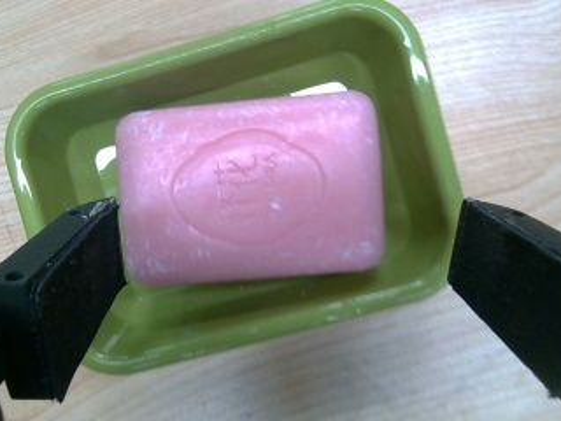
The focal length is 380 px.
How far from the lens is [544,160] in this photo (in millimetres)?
151

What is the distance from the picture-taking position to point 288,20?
0.360 ft

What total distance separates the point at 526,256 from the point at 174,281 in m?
0.083

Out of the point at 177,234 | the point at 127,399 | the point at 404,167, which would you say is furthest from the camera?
the point at 127,399

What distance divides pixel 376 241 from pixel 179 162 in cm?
6.0

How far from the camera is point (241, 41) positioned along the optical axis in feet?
0.359

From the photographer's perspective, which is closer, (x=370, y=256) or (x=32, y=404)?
(x=370, y=256)

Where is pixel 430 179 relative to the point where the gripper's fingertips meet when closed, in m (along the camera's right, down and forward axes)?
(0.045, -0.017, 0.003)

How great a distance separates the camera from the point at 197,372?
14.8cm

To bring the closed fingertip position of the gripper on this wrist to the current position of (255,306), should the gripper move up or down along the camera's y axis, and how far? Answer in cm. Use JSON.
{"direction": "down", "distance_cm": 2.3}

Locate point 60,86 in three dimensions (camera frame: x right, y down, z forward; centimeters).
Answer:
(-6.6, -3.7, 10.9)

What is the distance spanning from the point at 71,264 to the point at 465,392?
15.1 cm

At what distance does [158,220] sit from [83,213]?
2.7cm

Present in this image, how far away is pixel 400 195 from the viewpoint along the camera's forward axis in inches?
5.15

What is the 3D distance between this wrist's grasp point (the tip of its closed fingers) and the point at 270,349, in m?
0.059

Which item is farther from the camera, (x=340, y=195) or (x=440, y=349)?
(x=440, y=349)

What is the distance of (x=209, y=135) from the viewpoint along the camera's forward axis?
0.342 ft

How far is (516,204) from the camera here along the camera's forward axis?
5.96 inches

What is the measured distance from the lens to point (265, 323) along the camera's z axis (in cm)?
11.3

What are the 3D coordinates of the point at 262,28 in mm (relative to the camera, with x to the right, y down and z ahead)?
(-5, -52, 109)

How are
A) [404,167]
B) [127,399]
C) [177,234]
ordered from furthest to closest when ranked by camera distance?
[127,399], [404,167], [177,234]

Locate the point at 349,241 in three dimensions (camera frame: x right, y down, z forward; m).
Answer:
(0.019, 0.009, 0.108)

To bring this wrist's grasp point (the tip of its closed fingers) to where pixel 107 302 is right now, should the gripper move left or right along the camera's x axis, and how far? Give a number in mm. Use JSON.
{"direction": "left", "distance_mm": 38}

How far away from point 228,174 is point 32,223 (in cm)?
6.3

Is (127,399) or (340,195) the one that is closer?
(340,195)

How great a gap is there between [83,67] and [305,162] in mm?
103

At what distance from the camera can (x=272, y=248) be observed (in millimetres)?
106
